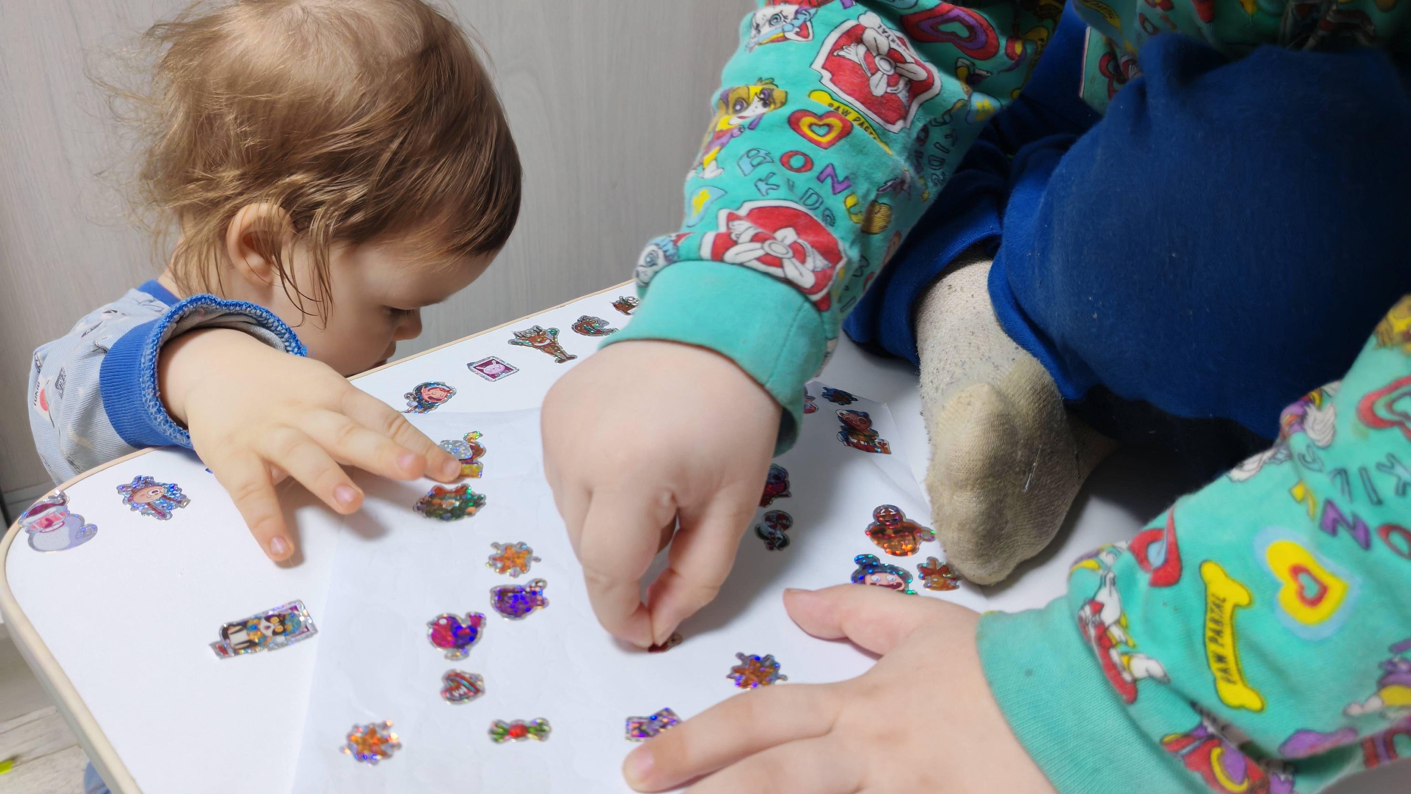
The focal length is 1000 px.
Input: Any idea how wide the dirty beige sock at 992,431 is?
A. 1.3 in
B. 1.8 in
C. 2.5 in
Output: C. 2.5 in
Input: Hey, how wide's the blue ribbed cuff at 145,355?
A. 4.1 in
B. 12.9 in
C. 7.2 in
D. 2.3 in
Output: D. 2.3 in
